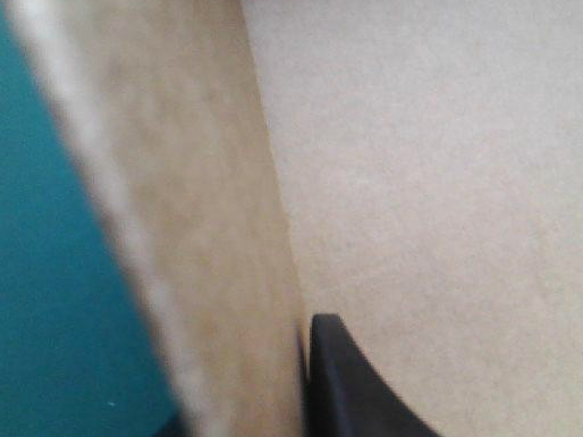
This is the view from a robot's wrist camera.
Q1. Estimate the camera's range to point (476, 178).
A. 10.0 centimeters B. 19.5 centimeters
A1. B.

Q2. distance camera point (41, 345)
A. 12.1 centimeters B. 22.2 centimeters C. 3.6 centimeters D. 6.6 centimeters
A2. B.

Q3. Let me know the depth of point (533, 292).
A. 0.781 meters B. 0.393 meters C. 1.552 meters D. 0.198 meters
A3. D.

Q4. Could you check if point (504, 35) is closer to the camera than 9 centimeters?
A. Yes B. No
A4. B.

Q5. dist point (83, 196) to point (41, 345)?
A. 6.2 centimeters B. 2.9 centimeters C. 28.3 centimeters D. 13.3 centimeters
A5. A.

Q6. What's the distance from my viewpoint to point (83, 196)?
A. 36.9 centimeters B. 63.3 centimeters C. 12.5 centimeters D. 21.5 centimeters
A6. D.

